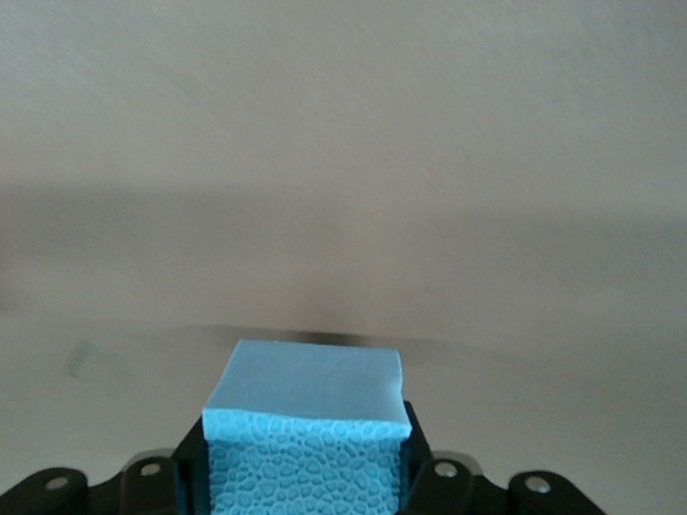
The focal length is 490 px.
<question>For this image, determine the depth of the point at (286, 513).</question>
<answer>126 millimetres</answer>
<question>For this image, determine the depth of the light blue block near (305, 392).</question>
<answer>143 millimetres</answer>
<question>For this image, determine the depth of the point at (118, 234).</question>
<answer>202 millimetres</answer>
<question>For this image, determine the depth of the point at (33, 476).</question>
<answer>106 millimetres</answer>
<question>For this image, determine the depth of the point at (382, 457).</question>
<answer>130 millimetres</answer>
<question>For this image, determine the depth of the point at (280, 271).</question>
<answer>203 millimetres</answer>
